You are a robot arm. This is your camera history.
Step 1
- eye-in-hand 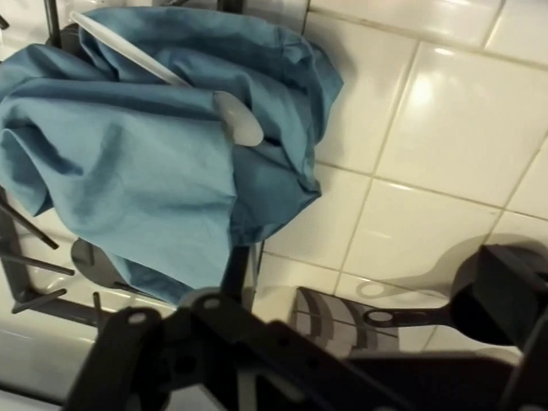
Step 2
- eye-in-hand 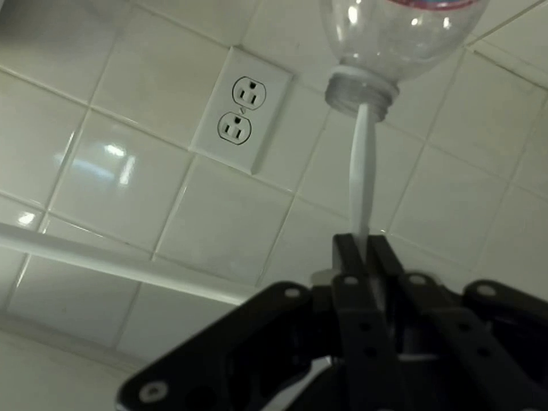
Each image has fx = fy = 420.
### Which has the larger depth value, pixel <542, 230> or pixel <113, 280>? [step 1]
Pixel <113, 280>.

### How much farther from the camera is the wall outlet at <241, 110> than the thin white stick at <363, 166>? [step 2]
258 mm.

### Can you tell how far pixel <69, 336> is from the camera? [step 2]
430 mm.

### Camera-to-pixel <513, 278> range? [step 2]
473 mm.

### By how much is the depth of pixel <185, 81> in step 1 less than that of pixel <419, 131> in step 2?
152 mm.

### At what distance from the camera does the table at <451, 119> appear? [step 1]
319 mm.

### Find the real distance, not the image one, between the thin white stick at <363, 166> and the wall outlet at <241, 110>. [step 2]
279 mm.

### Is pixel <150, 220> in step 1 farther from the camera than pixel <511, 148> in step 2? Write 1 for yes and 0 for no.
0

